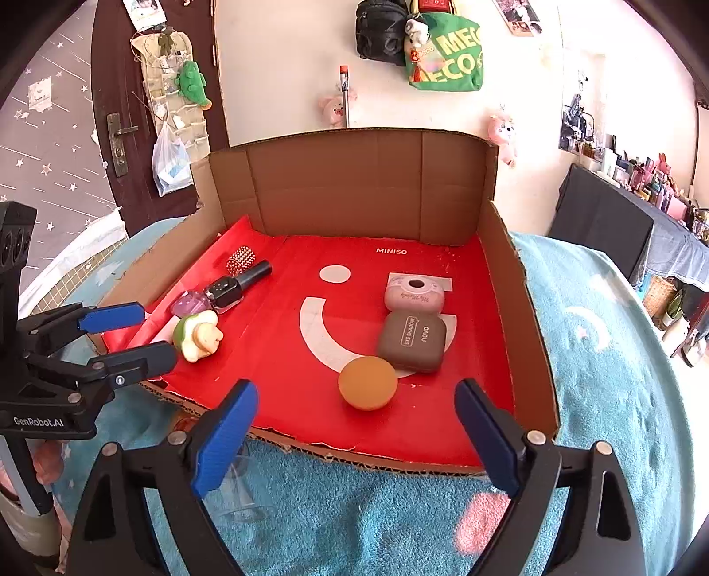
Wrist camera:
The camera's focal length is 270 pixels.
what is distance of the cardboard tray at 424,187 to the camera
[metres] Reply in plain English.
That's 0.267m.
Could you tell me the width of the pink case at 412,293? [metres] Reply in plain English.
It measures about 0.049m.
